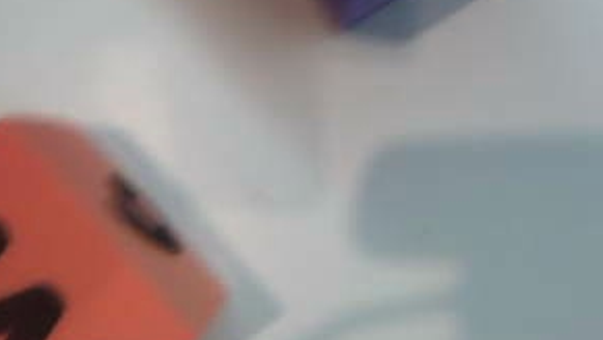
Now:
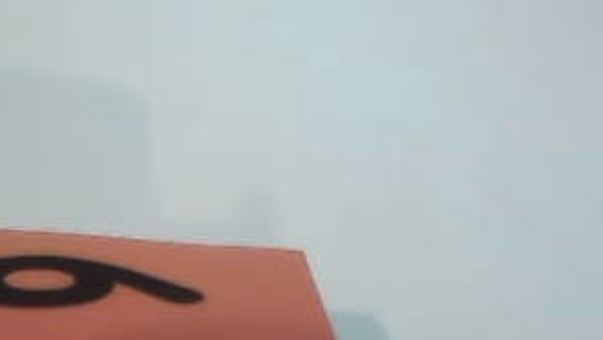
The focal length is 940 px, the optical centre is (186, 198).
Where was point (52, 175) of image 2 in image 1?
out of view
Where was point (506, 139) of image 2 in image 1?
out of view
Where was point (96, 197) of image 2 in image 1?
out of view
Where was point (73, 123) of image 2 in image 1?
out of view
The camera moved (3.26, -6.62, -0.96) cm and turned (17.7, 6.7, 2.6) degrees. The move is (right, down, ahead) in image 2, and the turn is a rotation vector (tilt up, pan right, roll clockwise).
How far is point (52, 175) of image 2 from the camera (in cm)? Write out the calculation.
Same point in image 1: out of view, so can't triangulate
Estimated depth ≈ 23.3 cm
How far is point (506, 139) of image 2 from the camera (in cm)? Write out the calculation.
Same point in image 1: out of view, so can't triangulate
Estimated depth ≈ 23.2 cm
